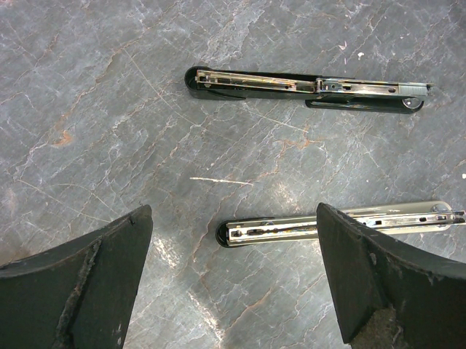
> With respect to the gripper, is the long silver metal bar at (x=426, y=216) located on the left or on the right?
right
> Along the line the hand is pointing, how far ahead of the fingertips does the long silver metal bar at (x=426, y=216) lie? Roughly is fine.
0.09 m
